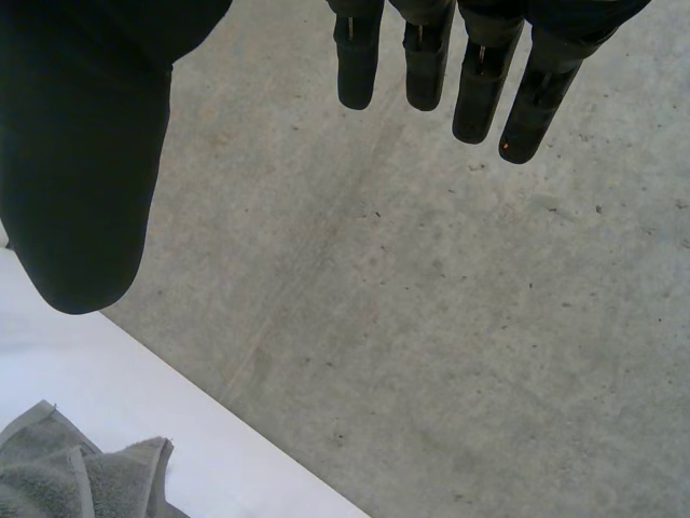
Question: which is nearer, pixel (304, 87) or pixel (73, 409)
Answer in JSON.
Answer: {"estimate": "pixel (73, 409)"}

